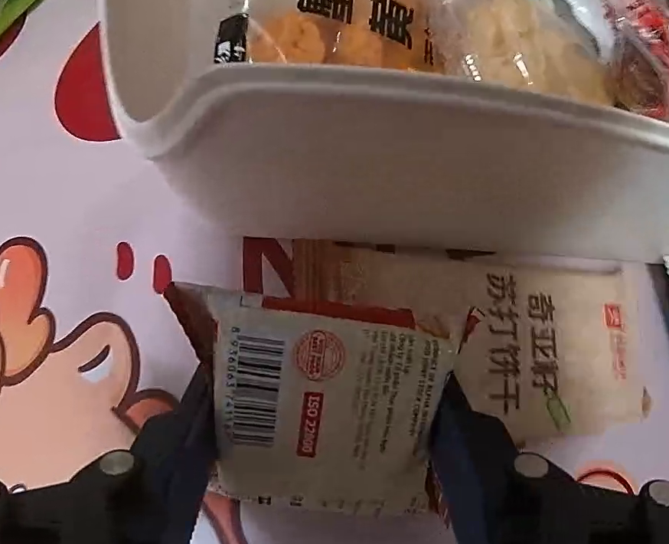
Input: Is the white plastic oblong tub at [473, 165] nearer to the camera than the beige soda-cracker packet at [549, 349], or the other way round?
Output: The white plastic oblong tub.
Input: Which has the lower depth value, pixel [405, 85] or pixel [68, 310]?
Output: Pixel [405, 85].
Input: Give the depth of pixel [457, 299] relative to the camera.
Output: Approx. 14.4 centimetres.
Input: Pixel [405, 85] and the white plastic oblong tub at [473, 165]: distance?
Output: Approx. 3.1 centimetres.
